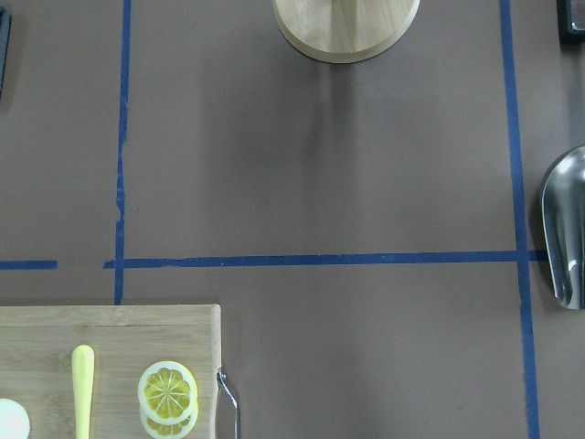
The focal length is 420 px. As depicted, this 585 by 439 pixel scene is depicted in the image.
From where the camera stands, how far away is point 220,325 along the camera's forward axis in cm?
42.4

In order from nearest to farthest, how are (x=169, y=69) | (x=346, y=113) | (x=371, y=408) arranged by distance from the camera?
(x=371, y=408)
(x=346, y=113)
(x=169, y=69)

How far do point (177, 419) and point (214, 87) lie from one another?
0.335 metres

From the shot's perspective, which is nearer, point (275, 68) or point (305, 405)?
point (305, 405)

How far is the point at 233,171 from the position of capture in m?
0.440

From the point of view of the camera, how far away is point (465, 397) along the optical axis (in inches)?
15.27

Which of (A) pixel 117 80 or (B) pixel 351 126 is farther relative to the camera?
(A) pixel 117 80

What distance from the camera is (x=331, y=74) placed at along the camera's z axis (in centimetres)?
43.6

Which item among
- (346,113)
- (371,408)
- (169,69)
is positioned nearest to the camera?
(371,408)

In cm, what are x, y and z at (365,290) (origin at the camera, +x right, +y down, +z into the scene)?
(6.9, 7.0, 41.0)

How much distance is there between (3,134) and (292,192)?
344mm

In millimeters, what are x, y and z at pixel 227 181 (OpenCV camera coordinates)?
(-69, -38, 440)

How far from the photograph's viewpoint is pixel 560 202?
1.177ft

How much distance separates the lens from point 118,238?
1.481ft

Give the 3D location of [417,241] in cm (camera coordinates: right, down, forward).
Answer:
(11.9, 2.3, 40.7)

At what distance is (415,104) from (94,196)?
0.351 meters

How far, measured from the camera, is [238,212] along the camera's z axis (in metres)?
0.435

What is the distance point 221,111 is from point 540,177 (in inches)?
12.67

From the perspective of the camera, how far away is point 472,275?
0.397 m

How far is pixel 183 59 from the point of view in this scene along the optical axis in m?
0.460

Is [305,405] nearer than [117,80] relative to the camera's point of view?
Yes

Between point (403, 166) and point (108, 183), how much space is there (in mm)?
313

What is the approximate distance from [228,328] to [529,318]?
284 millimetres
